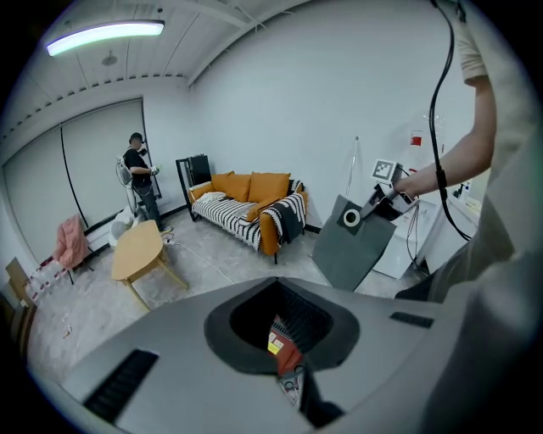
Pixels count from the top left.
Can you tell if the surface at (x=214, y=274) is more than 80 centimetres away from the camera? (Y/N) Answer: Y
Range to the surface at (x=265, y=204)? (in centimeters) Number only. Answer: 108.0
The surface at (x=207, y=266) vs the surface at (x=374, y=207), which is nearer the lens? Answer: surface at (x=374, y=207)
